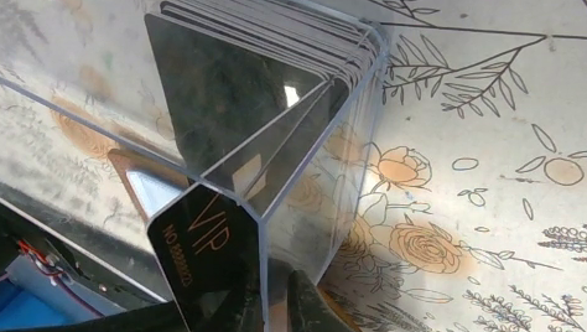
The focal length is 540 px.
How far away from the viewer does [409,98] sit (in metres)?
0.147

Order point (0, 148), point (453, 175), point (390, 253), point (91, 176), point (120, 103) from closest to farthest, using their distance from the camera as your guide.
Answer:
point (453, 175)
point (390, 253)
point (120, 103)
point (91, 176)
point (0, 148)

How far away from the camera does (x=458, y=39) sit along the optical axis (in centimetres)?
12.7

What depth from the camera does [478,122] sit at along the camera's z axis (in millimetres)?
141

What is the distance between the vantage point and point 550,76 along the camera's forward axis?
0.121 m

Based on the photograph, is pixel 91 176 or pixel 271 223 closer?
pixel 271 223

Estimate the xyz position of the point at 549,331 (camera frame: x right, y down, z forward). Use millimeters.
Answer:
(90, 58, 186)

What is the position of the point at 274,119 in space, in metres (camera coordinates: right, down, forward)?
(-0.005, -0.012, 0.142)

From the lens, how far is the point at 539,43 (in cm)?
11.8

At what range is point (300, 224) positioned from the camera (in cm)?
15.3

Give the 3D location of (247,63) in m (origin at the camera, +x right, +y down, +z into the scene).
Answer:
(-0.012, -0.025, 0.136)

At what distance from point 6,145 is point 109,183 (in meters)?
0.105

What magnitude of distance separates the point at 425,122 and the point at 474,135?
14mm

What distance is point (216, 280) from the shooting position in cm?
14.3

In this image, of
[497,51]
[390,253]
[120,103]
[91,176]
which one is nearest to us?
[497,51]

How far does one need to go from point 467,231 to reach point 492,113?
51 mm

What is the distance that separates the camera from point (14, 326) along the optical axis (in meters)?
0.802

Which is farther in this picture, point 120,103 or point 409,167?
point 120,103

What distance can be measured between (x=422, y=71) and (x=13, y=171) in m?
0.360

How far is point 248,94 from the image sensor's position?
0.143 metres

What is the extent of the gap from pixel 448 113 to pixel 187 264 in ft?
0.261

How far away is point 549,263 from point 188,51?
0.123 m

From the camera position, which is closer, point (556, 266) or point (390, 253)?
point (556, 266)
